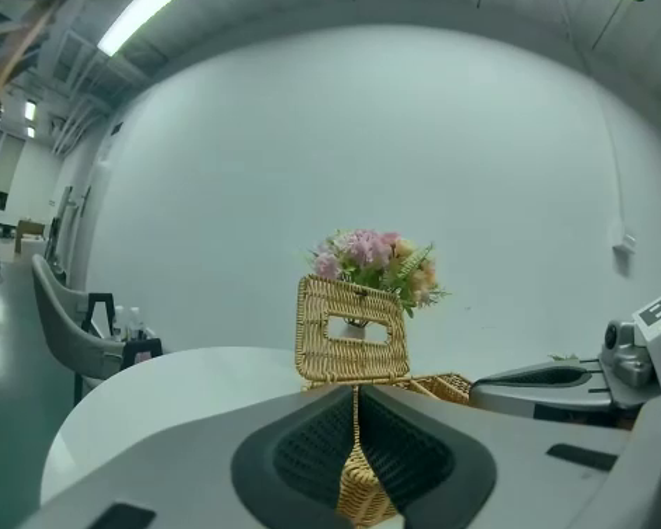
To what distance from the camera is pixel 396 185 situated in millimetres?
617

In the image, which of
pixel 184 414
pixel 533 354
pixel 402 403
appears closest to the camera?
pixel 402 403

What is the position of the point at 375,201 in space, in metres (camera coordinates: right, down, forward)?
(0.134, -0.195, 0.629)

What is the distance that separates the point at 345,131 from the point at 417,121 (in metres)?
0.253

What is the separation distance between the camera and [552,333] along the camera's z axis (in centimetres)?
41.1

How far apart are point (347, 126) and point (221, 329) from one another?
0.863m

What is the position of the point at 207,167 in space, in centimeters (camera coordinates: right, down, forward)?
(-57.8, -45.3, 89.7)

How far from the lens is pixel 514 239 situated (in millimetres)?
489

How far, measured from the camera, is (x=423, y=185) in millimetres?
593

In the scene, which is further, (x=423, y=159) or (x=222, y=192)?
(x=222, y=192)

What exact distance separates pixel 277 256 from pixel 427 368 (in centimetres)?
57.7

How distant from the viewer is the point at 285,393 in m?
0.315

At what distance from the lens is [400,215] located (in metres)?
0.599

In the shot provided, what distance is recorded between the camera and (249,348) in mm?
430

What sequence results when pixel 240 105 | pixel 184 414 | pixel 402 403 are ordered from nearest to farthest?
pixel 402 403 → pixel 184 414 → pixel 240 105

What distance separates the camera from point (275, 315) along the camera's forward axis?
66.6cm

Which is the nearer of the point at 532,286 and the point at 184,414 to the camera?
the point at 184,414

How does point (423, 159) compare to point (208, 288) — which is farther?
point (208, 288)

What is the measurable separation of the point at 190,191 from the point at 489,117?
1274 mm

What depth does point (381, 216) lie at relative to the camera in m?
0.616

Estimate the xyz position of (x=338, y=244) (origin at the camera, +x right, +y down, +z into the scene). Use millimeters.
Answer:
(12, -29, 309)

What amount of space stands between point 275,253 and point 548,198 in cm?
92.0

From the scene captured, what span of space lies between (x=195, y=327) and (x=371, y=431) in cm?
89.7
